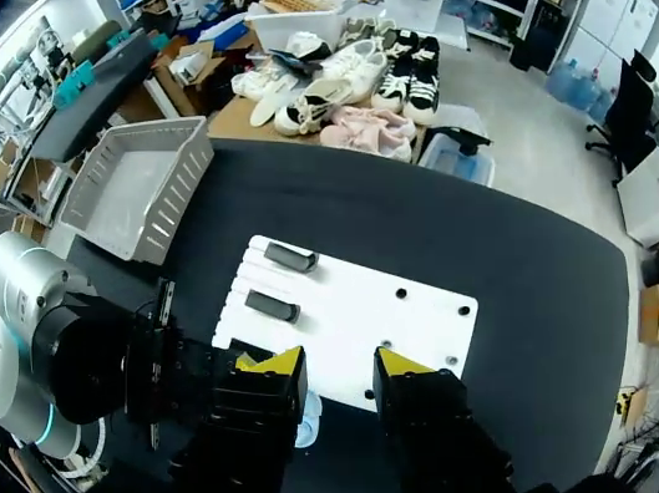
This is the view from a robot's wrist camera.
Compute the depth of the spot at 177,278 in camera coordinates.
13 in
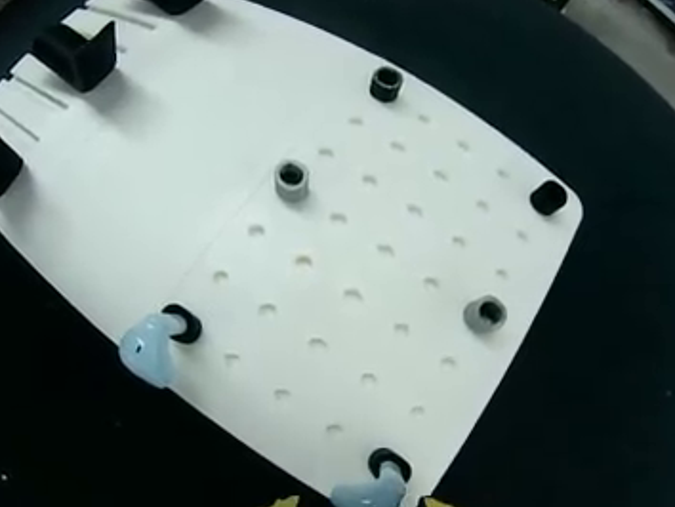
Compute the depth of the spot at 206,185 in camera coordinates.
6 in
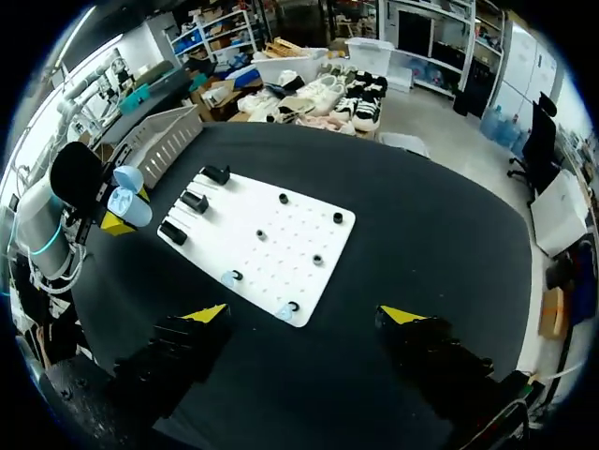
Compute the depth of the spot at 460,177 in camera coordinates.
11 in
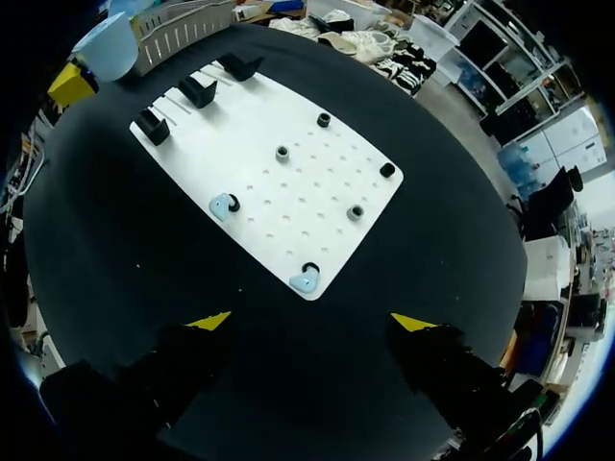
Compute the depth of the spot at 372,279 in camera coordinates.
7 in
